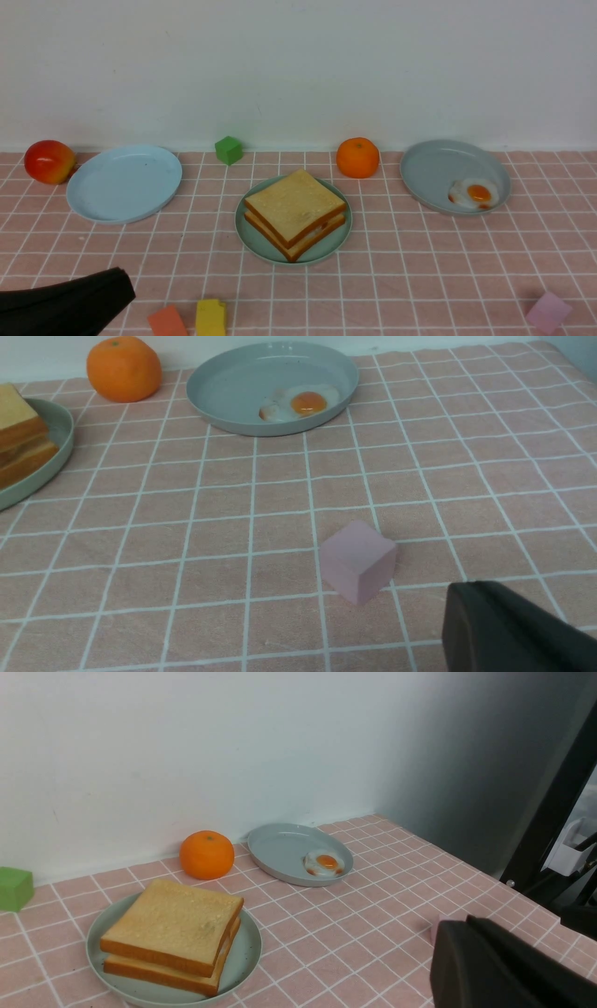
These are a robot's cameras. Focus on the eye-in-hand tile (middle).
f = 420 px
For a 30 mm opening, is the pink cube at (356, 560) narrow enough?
No.
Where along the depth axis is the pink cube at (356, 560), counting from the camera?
Roughly 250 mm.
